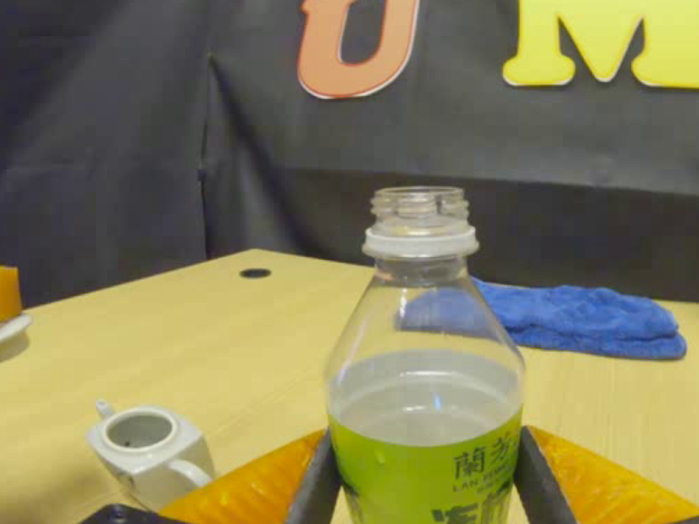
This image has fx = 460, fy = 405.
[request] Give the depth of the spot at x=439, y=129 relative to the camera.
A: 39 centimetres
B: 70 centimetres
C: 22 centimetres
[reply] B
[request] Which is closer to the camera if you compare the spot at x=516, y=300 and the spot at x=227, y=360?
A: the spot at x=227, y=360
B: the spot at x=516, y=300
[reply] A
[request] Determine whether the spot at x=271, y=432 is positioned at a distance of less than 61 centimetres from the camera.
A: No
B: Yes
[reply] B
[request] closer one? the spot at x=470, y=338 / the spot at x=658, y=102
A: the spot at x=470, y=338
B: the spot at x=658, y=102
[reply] A
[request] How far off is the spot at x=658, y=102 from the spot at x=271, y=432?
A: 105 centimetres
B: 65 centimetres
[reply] B
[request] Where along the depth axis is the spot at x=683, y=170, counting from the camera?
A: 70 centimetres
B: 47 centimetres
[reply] B
